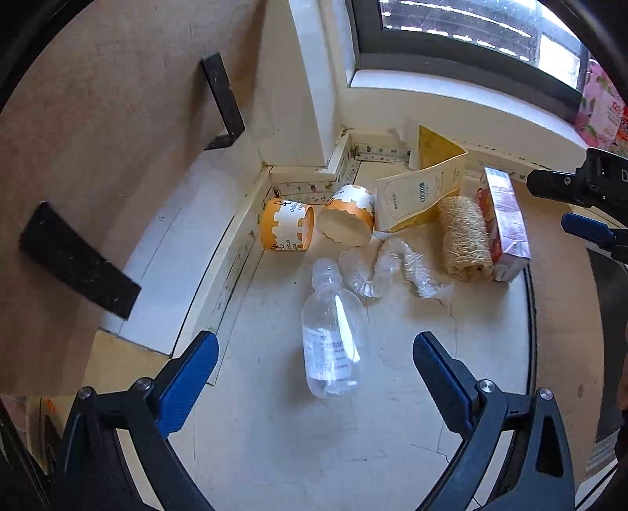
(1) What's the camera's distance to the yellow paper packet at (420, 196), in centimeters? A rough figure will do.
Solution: 21
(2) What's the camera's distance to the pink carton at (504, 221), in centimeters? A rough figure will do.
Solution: 19
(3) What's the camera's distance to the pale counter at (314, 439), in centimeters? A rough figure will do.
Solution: 17
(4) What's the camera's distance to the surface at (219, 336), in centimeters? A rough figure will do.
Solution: 24
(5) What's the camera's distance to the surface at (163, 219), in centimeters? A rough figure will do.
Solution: 17
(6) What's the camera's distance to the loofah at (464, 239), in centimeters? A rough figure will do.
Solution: 20
